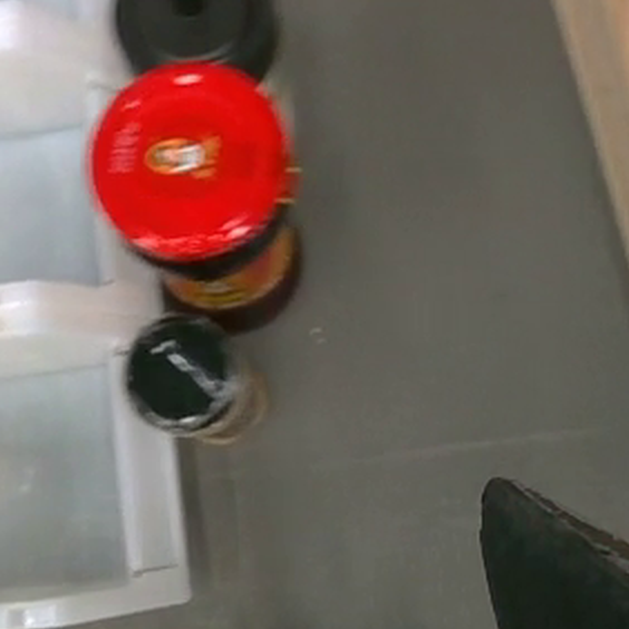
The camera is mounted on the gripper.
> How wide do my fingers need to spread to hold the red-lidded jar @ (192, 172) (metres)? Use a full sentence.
In reality, the red-lidded jar @ (192, 172) is 0.060 m wide.
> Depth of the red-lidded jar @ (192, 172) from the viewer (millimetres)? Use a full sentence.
Seen from the camera, the red-lidded jar @ (192, 172) lies at a depth of 279 mm.
